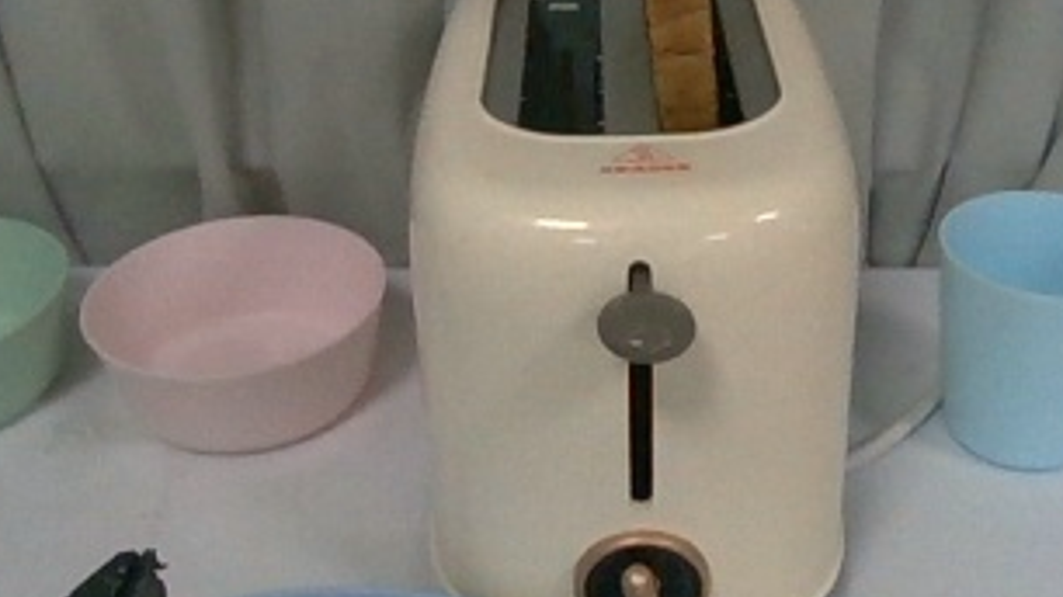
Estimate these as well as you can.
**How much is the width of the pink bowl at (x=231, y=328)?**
Probably around 113 millimetres.

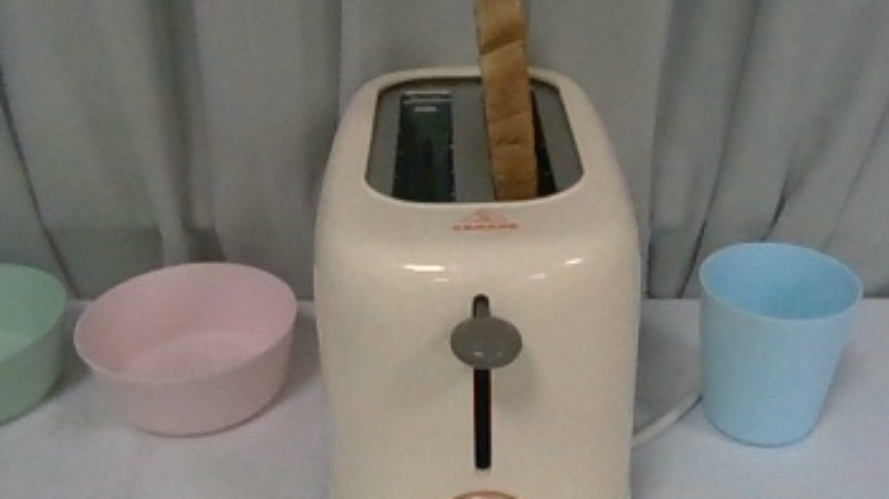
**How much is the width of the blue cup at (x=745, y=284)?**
Probably around 67 millimetres.

